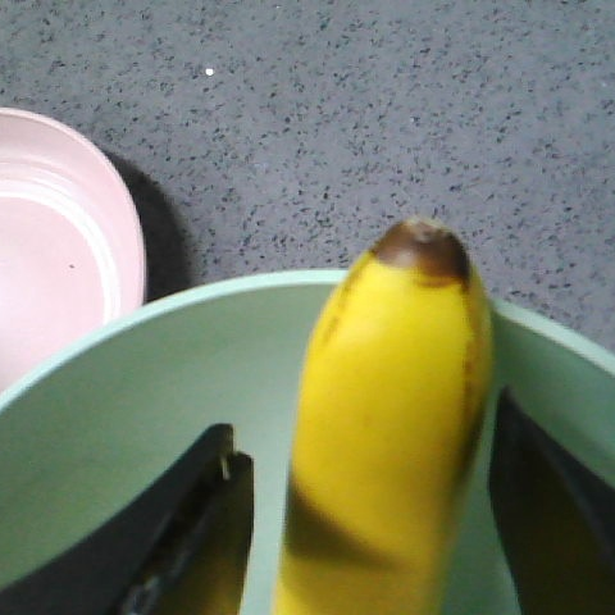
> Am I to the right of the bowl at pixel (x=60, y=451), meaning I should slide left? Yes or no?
yes
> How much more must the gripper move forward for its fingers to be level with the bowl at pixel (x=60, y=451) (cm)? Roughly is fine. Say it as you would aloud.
three centimetres
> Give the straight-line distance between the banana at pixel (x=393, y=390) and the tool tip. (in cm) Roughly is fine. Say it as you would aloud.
two centimetres
